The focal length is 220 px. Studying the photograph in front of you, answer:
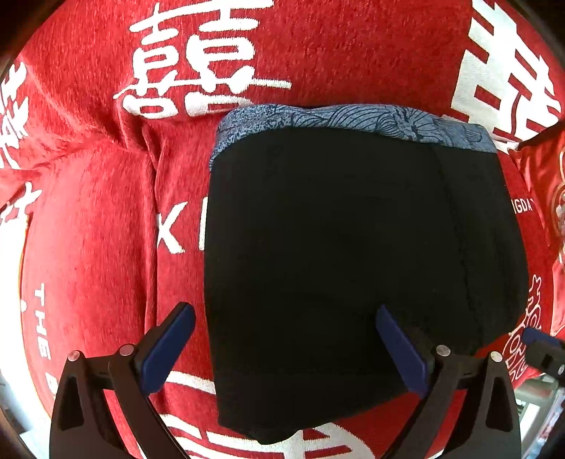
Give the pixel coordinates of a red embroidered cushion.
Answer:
(544,198)

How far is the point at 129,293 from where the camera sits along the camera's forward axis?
0.169 meters

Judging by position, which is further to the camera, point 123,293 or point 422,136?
point 123,293

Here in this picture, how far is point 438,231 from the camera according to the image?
0.345ft

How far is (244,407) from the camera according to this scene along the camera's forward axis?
88 mm

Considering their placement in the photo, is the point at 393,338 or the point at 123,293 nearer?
the point at 393,338

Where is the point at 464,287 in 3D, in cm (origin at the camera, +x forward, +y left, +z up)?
(9.7, -11.0, -3.0)

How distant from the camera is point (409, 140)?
0.119 metres

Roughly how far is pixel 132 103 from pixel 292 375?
253 mm

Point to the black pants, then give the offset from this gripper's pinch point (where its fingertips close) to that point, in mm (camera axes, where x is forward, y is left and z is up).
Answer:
(339,254), offset (-28, -27, 27)

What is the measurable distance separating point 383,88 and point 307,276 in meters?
0.182

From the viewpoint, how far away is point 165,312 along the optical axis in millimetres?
169

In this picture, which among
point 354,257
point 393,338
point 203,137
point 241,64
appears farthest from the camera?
point 203,137

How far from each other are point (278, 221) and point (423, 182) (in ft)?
0.308

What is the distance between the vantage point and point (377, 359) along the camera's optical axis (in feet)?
0.300

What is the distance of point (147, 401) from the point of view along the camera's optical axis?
42 millimetres

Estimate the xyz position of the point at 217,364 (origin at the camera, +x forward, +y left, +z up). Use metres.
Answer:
(0.097, 0.035, -0.066)

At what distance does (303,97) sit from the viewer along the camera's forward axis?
0.525ft

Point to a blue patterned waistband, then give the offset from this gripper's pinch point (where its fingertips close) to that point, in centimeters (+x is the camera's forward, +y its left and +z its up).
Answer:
(353,120), offset (-1.9, -4.2, 10.6)

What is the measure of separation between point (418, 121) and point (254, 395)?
0.204 meters
